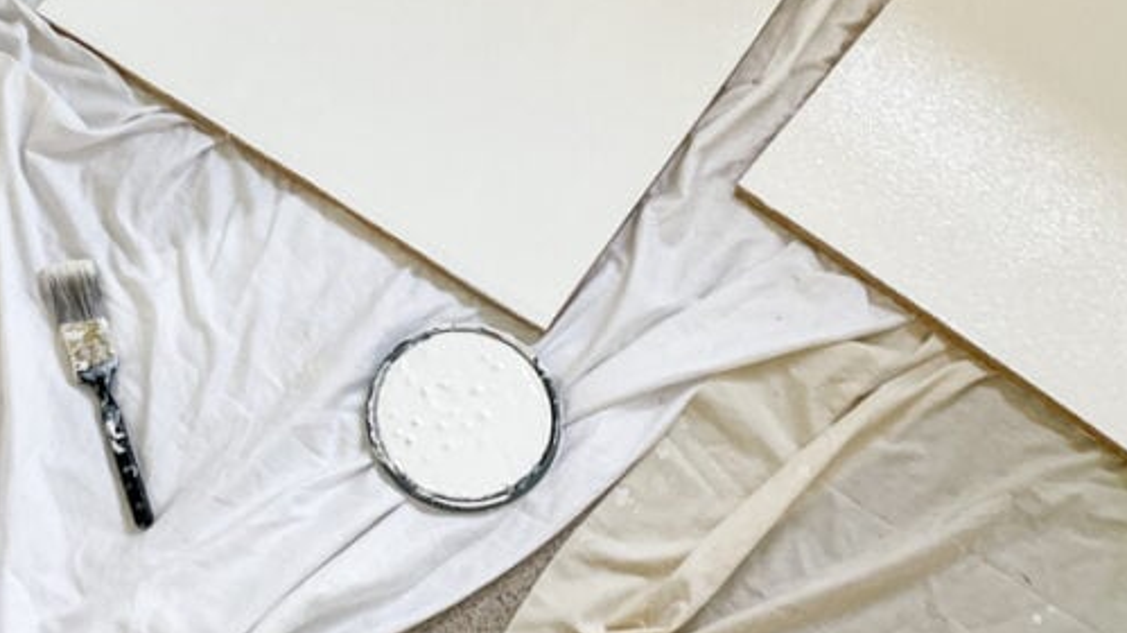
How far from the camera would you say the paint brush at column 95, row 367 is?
6.6 ft.
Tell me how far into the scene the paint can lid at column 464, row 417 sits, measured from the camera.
6.6 ft.
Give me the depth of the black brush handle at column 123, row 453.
6.5 ft.
